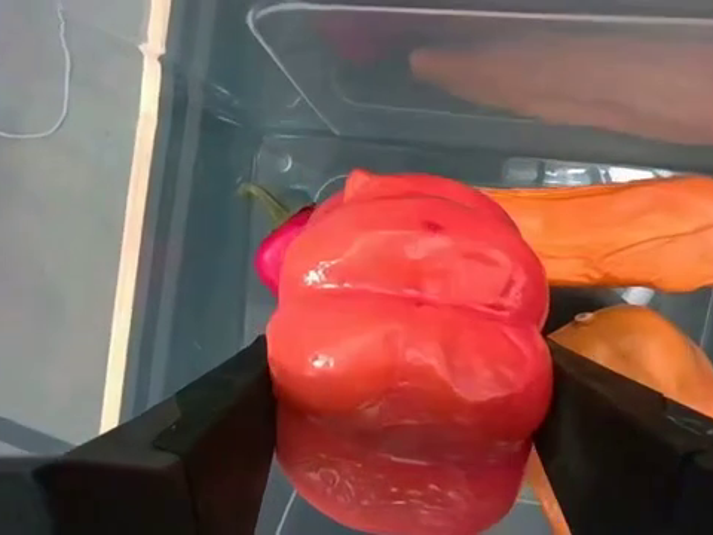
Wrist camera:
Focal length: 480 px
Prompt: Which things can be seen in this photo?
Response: Shiny red lobed object, pinkish-red item with green stem, orange produce-like items, grey bin, black gripper fingers, pale strip, thin white cord

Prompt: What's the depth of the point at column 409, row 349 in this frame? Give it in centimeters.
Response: 8.1 cm

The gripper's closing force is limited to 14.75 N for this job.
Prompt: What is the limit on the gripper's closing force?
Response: 14.75 N

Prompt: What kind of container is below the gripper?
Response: A dark grey plastic bin

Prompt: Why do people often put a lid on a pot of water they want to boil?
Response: A lid traps heat, so the water boils sooner.

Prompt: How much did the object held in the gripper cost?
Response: Can't tell from the photo

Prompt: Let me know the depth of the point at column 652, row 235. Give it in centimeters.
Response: 14.4 cm

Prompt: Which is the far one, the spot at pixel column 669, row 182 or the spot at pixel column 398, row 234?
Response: the spot at pixel column 669, row 182

